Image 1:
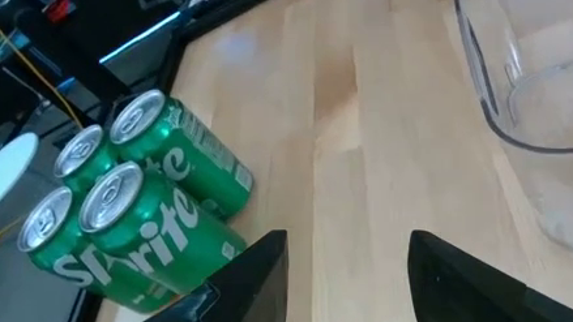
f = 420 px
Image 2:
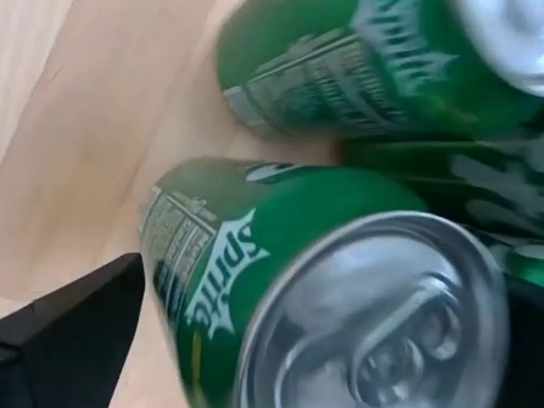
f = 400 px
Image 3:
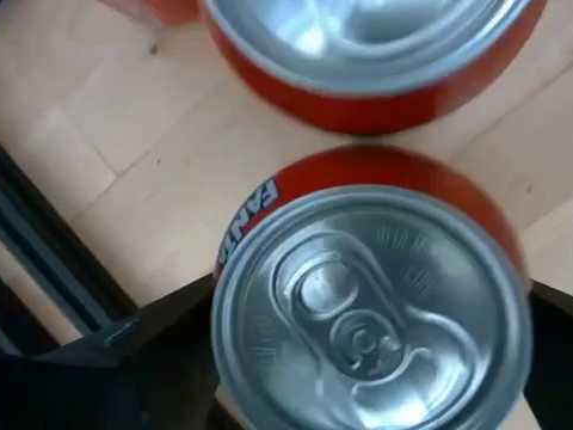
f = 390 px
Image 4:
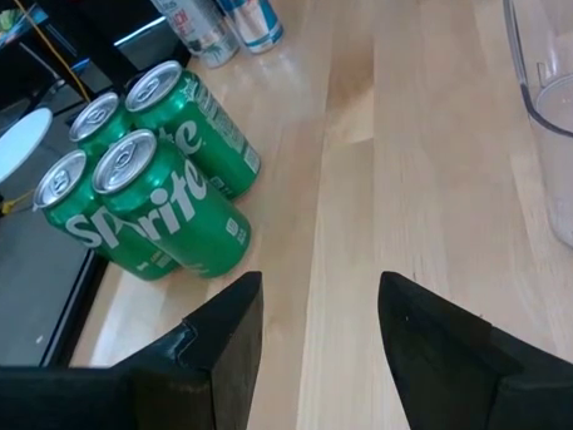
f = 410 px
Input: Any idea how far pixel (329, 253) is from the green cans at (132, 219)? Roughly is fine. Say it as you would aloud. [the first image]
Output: fourteen centimetres
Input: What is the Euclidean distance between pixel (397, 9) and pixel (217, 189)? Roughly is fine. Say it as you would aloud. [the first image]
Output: twenty-seven centimetres
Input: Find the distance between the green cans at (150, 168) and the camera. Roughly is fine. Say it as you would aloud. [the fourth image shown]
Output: twenty-six centimetres
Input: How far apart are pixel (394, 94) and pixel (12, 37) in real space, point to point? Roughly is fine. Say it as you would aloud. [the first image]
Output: two hundred forty-two centimetres
